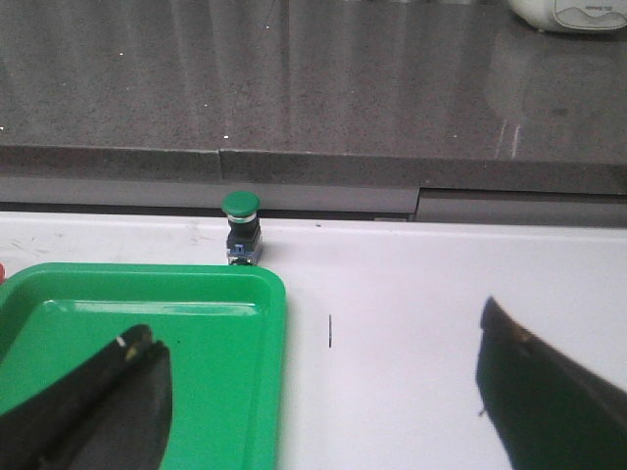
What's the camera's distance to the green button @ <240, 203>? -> About 0.481 m.
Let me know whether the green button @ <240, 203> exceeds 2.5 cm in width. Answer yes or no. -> Yes
